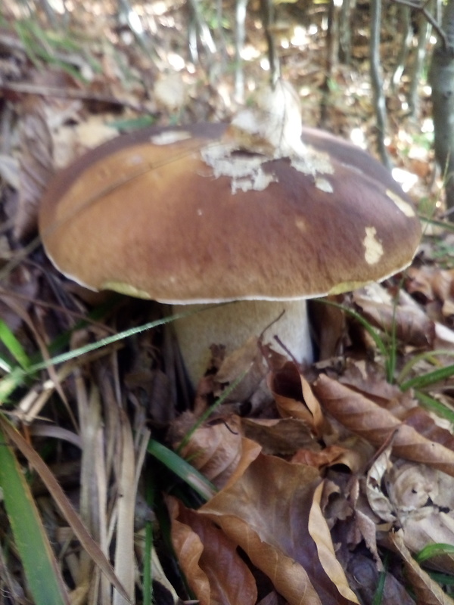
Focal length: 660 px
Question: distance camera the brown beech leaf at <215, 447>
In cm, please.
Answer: Looks like 26.6 cm.

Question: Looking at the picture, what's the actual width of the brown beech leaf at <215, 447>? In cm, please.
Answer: Something like 3.5 cm.

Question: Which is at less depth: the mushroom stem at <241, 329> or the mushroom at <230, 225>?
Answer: The nearer one is the mushroom.

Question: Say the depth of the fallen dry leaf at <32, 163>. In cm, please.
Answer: 32.0 cm.

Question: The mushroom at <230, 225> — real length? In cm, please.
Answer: Probably 14.4 cm.

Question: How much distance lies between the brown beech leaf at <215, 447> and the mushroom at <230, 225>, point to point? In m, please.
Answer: Straight line: 0.091 m.

